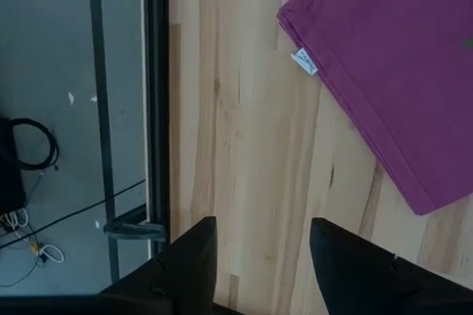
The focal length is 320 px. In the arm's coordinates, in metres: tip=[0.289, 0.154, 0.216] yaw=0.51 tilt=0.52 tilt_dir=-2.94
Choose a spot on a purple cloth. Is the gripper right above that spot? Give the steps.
Purple cloth: at (441, 99)
Going straight down, the gripper lands at: (359, 158)
Offset right in the picture: about 0.061 m
Offset up in the picture: about 0.054 m
Picture right, in the arm's axes = (cos(yaw), sin(yaw)) = (cos(0.51), sin(0.51)) = (0.873, 0.488)
Picture up, in the arm's axes = (-sin(yaw), cos(yaw)) = (-0.488, 0.873)
Move = offset right * picture right + offset up * picture up = 0.061 * (0.873, 0.488) + 0.054 * (-0.488, 0.873) = (0.027, 0.077) m
New position = tip + move = (0.289, 0.154) + (0.027, 0.077) = (0.316, 0.231) m
Distance to move = sqrt(0.027^2 + 0.077^2) = 0.082 m
Lined up (within 0.02 m)? 0.082 >= 0.02, so no
